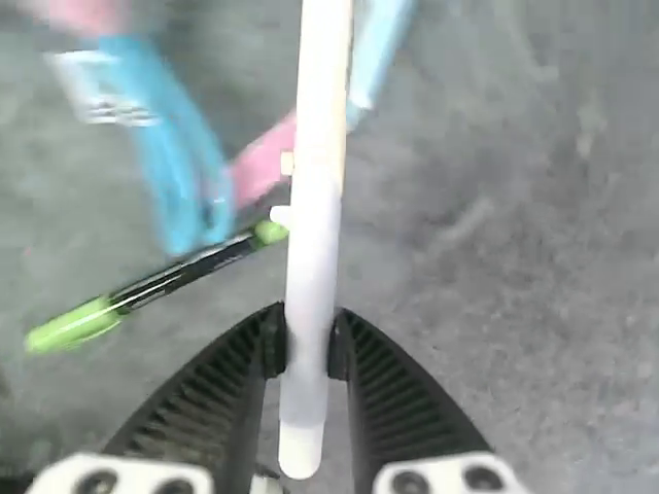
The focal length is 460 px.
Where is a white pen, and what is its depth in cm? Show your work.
Location: (320, 185)
Edge pixels: (289, 237), (338, 240)
Size in pixels = sqrt((338 - 289)**2 + (240 - 237)**2) = 49 px
Real size ~ 1.3 cm
Distance from the camera = focal length * real size / size in pixels = 460 * 1.3 / 49 = 12.2 cm
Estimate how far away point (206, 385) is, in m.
0.096
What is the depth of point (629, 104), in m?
0.194
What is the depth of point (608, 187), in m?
0.204
